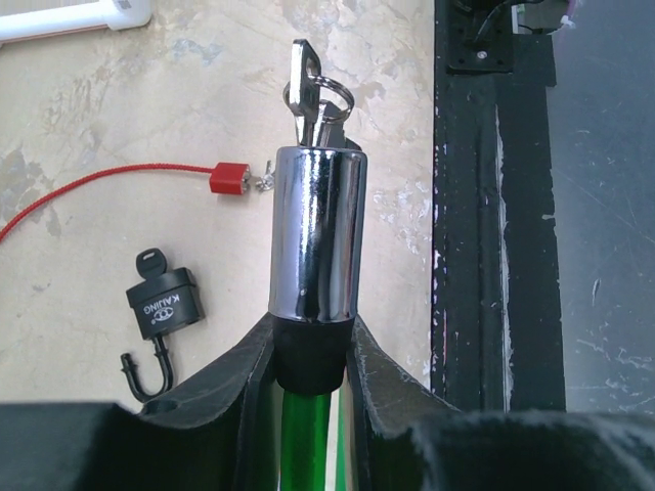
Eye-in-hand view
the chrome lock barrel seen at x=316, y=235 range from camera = 3.9 inches
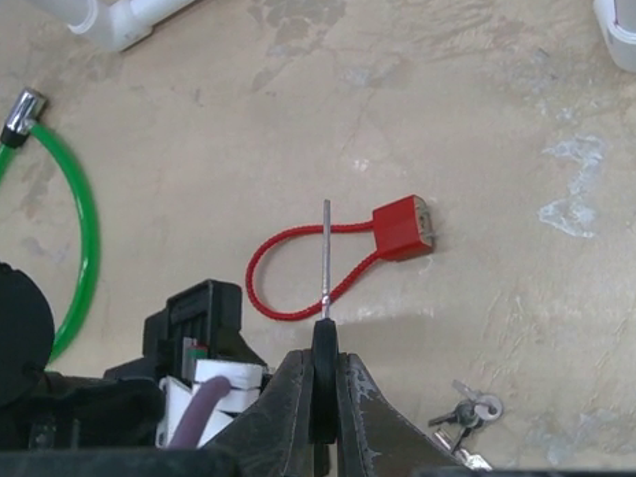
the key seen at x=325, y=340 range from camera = 5.3 inches
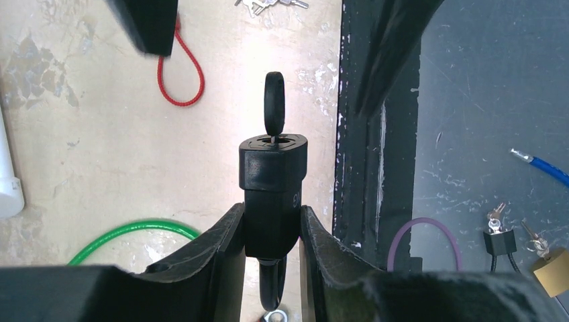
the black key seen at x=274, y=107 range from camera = 4.9 inches
